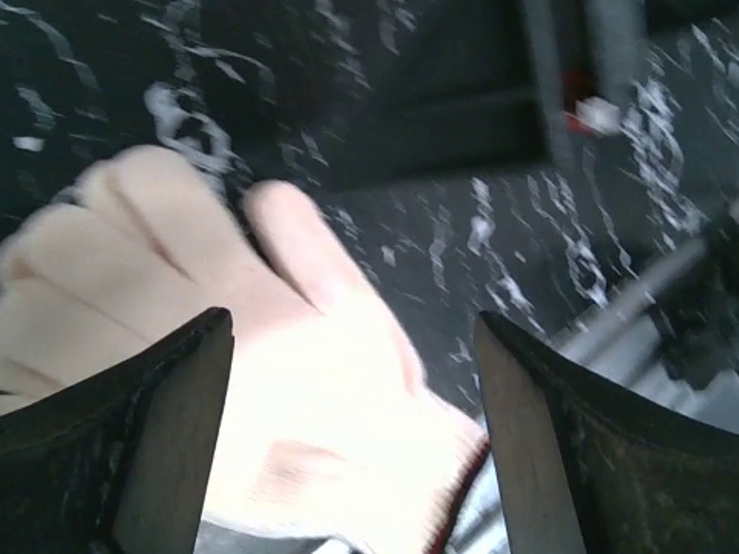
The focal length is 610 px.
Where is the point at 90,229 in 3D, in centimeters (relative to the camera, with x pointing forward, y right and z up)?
(22.2, -10.4, 1.8)

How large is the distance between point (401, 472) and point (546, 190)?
0.19 m

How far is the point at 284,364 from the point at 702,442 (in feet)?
0.65

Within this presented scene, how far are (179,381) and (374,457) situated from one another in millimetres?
170

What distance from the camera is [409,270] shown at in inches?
12.00

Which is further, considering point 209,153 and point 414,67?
point 209,153

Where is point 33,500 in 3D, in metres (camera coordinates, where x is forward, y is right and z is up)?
(0.061, -0.034, -0.023)

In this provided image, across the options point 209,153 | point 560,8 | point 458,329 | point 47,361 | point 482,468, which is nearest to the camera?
point 560,8

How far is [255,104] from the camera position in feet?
0.90

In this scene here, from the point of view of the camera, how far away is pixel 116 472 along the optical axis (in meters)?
0.08

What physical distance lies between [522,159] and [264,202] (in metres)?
0.12

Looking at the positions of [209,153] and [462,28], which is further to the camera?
[209,153]

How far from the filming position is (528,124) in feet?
0.58

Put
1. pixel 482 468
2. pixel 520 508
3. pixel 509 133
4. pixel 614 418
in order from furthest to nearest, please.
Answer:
pixel 482 468, pixel 509 133, pixel 520 508, pixel 614 418

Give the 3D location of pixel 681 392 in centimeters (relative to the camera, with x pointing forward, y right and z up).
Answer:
(39.8, 20.2, -7.5)

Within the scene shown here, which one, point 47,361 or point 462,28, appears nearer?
point 462,28

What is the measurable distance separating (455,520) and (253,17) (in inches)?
9.84

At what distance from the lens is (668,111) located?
1.418 ft

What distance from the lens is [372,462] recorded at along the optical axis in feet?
0.86

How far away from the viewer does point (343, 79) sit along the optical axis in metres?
0.30

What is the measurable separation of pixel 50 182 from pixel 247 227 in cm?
8.0

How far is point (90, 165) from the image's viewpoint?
236mm

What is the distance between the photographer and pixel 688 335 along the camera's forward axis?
0.39 m
